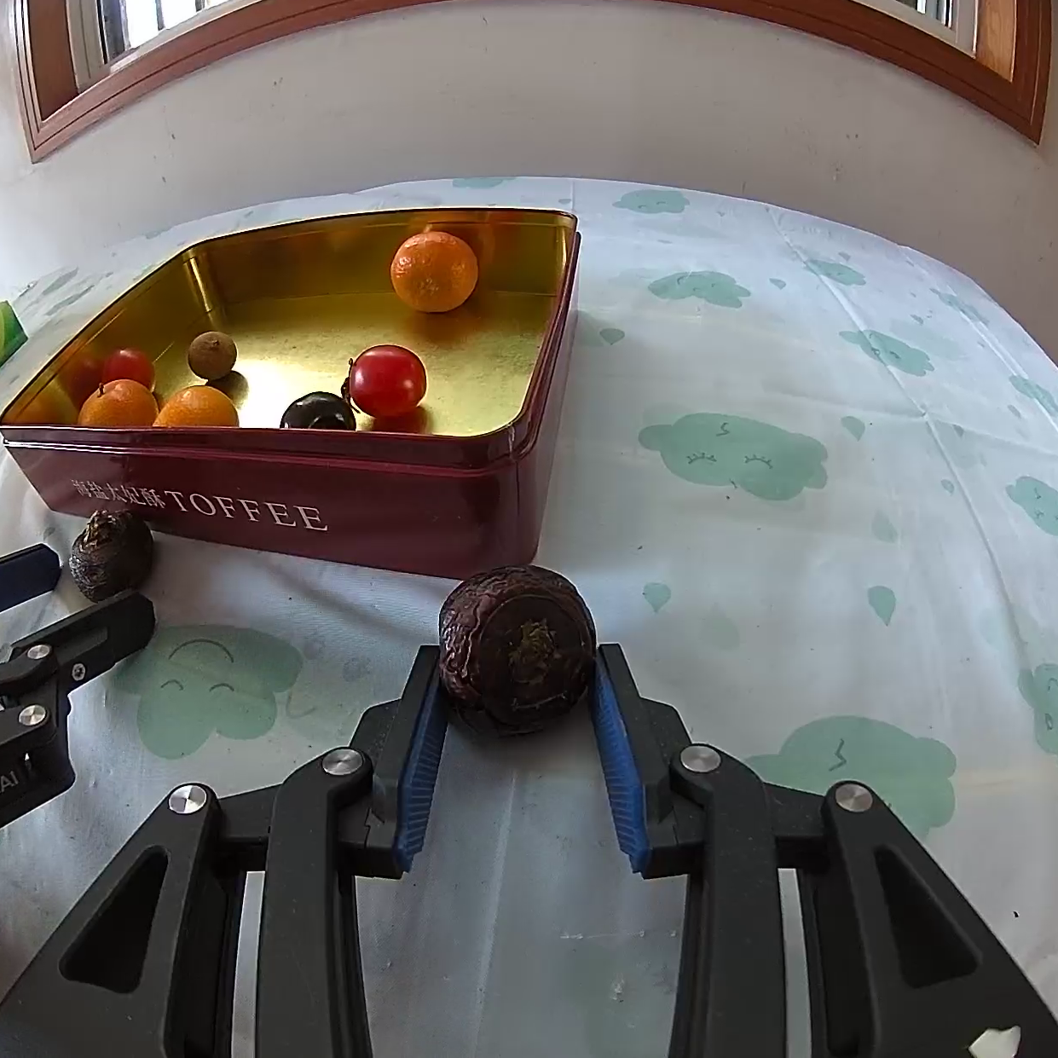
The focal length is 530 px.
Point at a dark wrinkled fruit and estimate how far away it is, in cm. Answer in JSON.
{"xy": [518, 636], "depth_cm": 10.7}
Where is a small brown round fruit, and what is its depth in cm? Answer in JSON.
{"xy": [211, 351], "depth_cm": 20.6}
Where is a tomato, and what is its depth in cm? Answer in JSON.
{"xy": [385, 382], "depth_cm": 17.7}
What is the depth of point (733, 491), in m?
0.166
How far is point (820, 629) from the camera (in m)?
0.132
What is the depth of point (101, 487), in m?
0.146
